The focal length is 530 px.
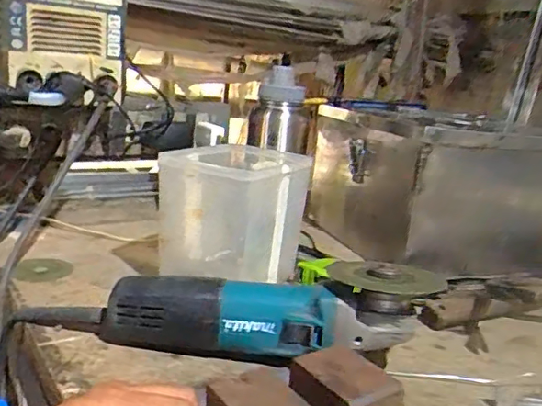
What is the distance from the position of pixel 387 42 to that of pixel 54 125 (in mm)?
1184

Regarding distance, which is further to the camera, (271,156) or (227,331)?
(271,156)

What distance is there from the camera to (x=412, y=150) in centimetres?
67.2

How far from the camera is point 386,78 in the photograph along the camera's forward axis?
1832mm

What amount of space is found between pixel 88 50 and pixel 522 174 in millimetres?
646

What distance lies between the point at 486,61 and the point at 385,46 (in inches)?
18.71

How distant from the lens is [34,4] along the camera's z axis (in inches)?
27.61

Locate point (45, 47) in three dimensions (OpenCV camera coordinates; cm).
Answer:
(-30.5, -21.1, 72.4)

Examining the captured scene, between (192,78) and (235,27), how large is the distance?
17.6cm

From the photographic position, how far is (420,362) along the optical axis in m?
0.504

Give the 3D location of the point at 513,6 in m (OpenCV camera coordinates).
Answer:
(0.901, -0.727, 1.982)

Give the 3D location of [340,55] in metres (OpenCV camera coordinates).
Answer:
(0.206, -0.438, 1.588)

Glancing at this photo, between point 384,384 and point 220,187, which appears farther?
point 220,187

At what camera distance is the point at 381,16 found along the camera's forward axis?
160.5 centimetres

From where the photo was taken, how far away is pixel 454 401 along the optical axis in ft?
1.460

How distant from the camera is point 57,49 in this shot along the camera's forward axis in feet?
2.387

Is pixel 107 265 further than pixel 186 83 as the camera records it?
No

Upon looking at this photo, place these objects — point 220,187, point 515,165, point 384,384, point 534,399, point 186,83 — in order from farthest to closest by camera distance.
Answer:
point 186,83 > point 515,165 > point 220,187 > point 534,399 > point 384,384

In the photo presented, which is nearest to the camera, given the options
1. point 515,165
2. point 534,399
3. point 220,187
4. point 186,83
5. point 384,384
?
point 384,384

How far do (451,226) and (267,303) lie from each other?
41.6 centimetres

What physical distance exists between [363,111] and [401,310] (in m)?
0.438

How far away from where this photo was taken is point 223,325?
0.459 meters

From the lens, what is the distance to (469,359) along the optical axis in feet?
1.691
